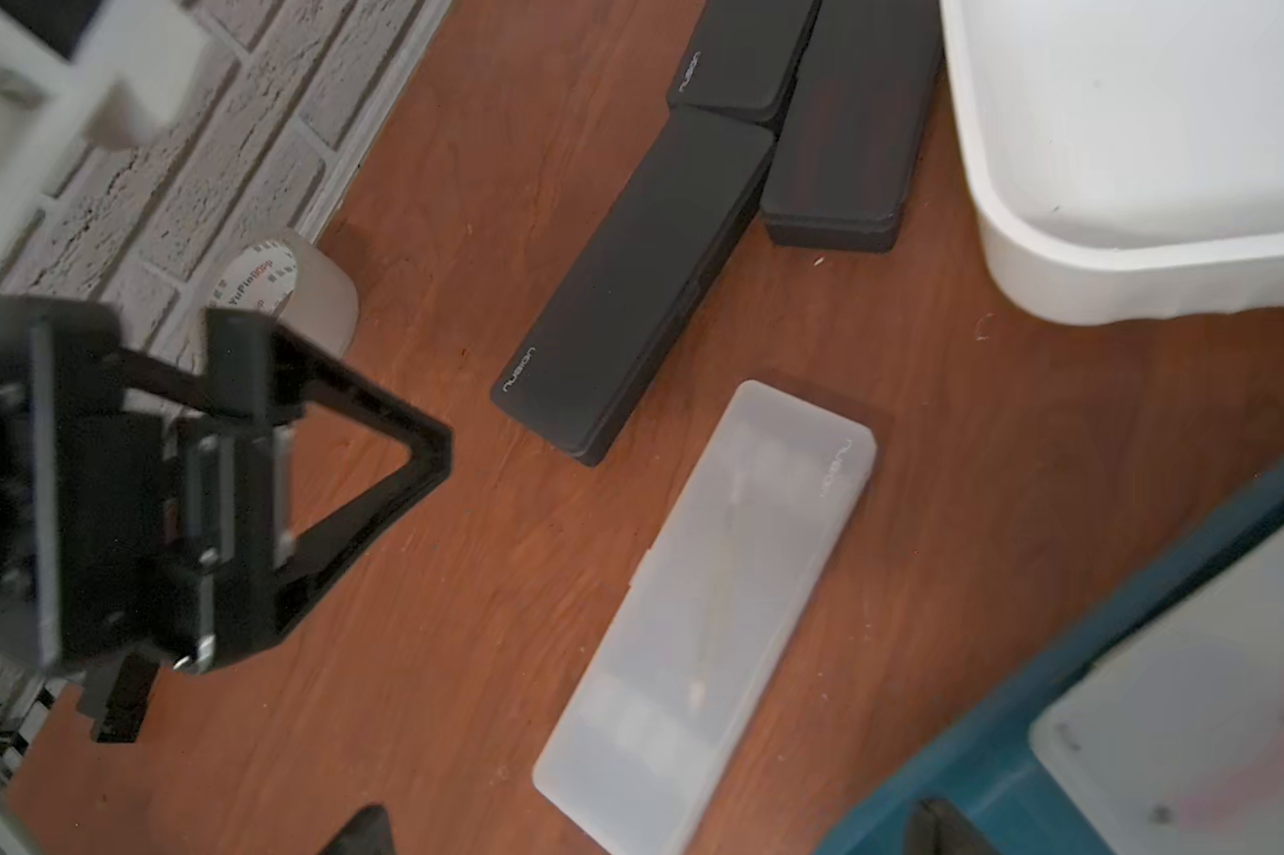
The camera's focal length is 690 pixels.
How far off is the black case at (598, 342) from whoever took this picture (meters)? 0.36
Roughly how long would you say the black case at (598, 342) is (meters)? 0.20
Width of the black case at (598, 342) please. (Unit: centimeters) 7
